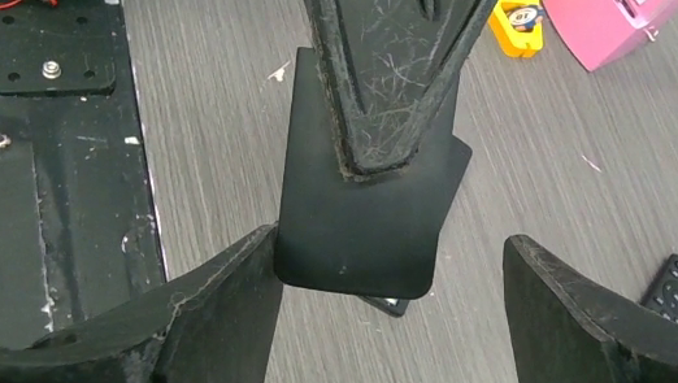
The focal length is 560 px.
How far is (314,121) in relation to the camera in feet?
0.446

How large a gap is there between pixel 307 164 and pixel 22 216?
0.266m

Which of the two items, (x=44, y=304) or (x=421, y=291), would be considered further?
(x=44, y=304)

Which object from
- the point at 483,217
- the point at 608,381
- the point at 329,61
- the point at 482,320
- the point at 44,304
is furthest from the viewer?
the point at 483,217

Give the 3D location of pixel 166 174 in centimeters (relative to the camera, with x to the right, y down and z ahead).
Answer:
(-10.9, -1.1, 37.5)

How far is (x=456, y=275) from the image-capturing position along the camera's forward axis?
0.415 m

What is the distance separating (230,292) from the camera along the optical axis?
4.27 inches

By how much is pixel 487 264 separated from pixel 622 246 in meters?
0.147

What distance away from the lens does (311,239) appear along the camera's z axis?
135 millimetres

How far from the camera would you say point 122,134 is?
0.375 meters

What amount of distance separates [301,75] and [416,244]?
4.9 centimetres

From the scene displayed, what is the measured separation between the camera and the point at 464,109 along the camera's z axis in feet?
1.545

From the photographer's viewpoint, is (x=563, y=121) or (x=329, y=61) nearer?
(x=329, y=61)

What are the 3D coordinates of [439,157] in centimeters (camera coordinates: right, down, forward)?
(2.4, -0.8, 13.0)

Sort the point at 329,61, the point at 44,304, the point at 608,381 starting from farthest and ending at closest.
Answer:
the point at 44,304 > the point at 329,61 > the point at 608,381

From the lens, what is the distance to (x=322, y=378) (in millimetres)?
361

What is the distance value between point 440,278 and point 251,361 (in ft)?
0.994

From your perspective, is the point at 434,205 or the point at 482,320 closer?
the point at 434,205

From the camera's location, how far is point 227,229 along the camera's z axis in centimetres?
37.5

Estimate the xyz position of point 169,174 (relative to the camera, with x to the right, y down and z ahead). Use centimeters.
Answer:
(-10.8, -1.1, 37.6)

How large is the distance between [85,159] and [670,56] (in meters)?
0.594

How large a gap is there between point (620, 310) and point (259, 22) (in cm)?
39.4

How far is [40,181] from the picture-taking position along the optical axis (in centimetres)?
34.9
